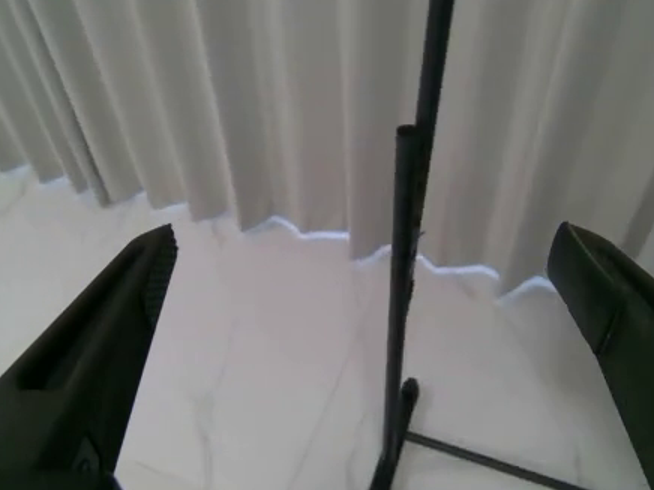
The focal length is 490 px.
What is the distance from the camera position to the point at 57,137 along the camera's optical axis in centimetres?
157.3

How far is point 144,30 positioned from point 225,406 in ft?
3.03

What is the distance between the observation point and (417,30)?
1057mm

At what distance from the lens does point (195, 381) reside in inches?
45.73

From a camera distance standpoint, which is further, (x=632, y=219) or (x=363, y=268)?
(x=363, y=268)

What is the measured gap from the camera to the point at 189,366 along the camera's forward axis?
46.95 inches

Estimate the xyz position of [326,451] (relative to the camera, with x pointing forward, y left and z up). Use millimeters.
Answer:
(1011, -1, -438)

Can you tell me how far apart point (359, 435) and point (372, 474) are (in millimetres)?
89

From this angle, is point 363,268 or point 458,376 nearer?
point 458,376

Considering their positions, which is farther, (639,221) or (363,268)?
(363,268)

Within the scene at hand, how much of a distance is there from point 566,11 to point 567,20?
2.0 centimetres

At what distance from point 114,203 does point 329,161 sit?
34.21 inches

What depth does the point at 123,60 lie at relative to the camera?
1.29 meters

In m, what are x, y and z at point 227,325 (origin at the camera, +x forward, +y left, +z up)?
(1.286, 0.262, -0.218)

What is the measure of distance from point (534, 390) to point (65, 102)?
4.989 feet

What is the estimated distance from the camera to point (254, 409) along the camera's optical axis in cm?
109.3

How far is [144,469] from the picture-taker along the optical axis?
0.99m

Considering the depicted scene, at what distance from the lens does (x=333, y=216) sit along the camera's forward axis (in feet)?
4.89

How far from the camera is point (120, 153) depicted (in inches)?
61.61

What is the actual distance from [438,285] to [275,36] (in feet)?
2.58

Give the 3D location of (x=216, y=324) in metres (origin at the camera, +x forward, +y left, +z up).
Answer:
(1.292, 0.292, -0.215)
